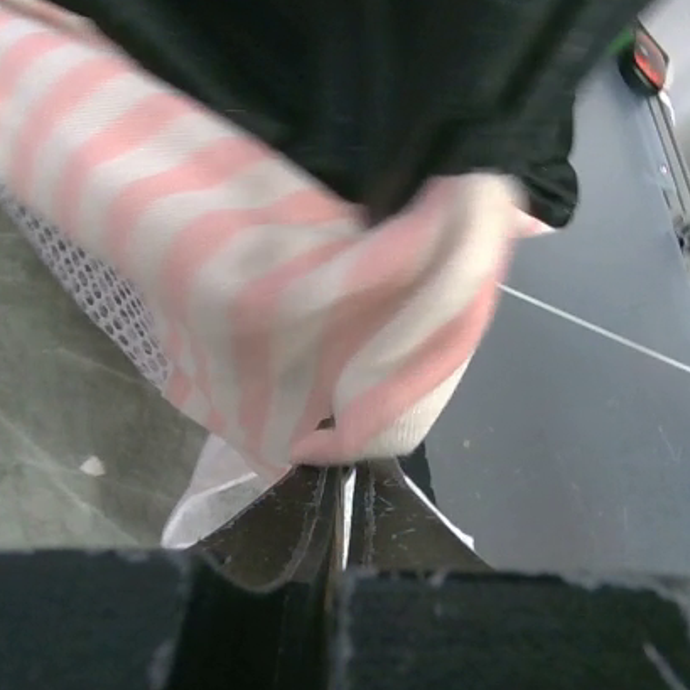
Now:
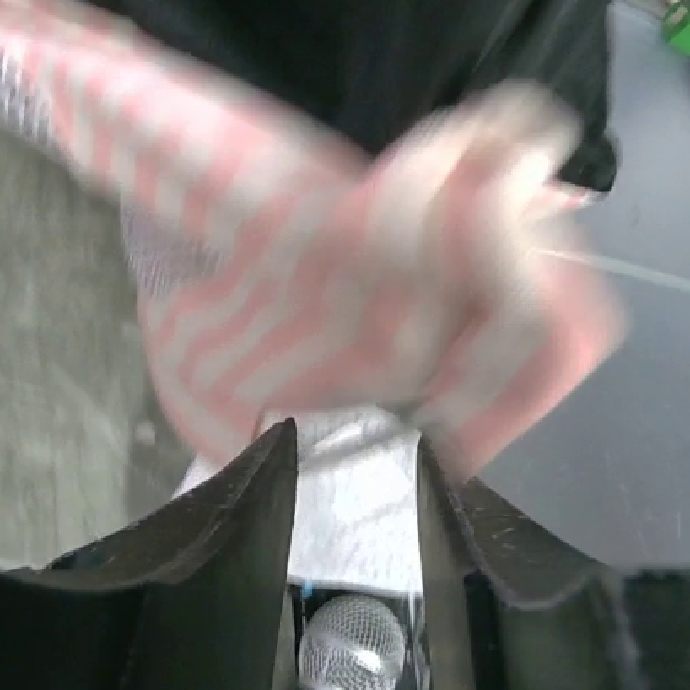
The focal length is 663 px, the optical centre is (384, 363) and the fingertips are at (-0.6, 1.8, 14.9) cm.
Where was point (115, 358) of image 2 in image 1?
[54, 386]
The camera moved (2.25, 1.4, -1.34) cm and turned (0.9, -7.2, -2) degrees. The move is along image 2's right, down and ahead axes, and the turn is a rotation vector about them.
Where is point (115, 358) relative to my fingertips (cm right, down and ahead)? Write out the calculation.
Match in image 1: (54, 386)
Lens distortion: small
With the camera's turn undone = (54, 386) rotated by (-0.9, 7.2, 2) degrees = (151, 385)
Parallax in x = 151 - 115 = 36 px
Pixels from centre = 151 - 384 = -233 px
Depth = (focal length · move right - pixels from centre · move ahead) / parallax = (663 · 2.25 - (-233) · (-1.34)) / 36 = (1491.75 - 312.22) / 36 = 1179.53 / 36 = 32.8 cm
Right of the camera = (x - centre x) · depth / focal length = (115 - 384) · 32.8 / 663 = -13.3 cm
Down from the camera = (y - centre y) · depth / focal length = (358 - 363) · 32.8 / 663 = -0.2 cm
From the fingertips = (right, down, depth) - fingertips = (-13.3, -0.2, 32.8) - (-0.6, 1.8, 14.9) = (-12.7, -2.0, 17.9) cm
If I closed now, would that point be between the fingertips? no
